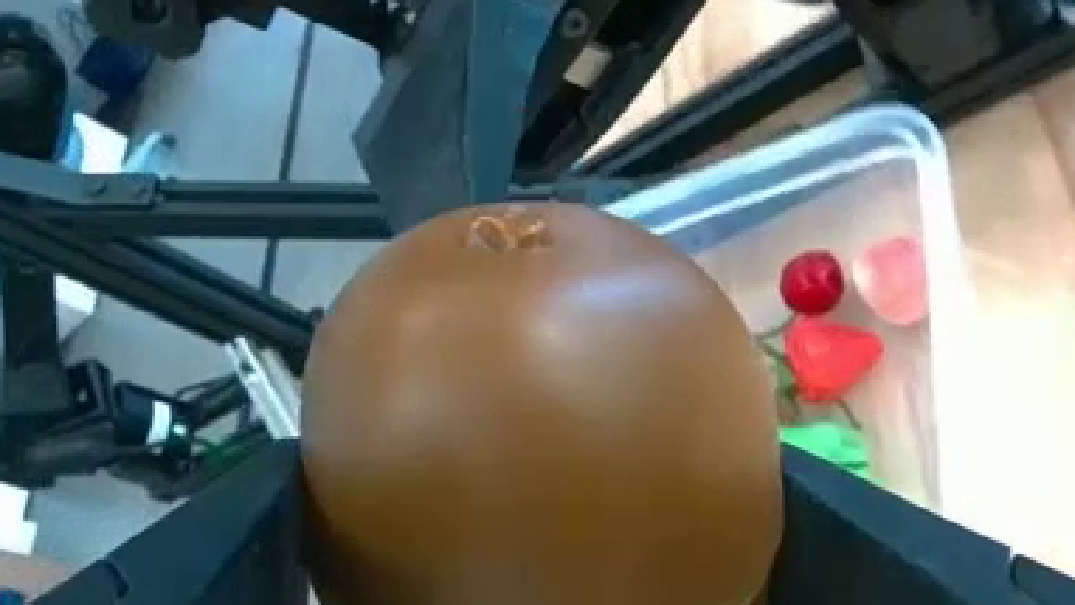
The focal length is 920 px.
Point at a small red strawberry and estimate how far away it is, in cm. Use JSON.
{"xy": [828, 350], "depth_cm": 33.0}
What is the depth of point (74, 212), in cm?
41.7
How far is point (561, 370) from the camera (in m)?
0.081
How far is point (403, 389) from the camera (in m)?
0.085
